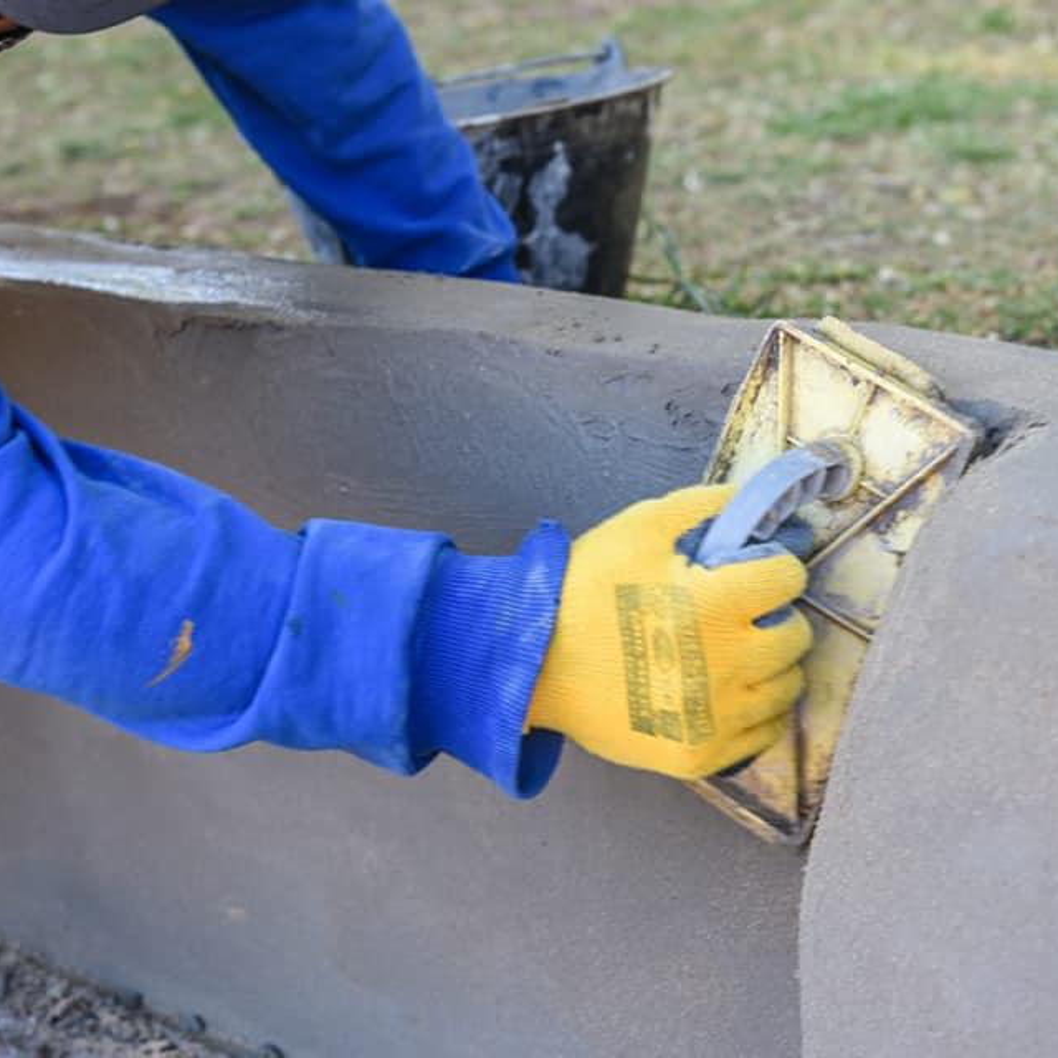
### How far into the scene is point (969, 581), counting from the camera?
About 117 centimeters

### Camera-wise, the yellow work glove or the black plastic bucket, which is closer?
The yellow work glove

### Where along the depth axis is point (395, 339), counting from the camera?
About 147 centimeters

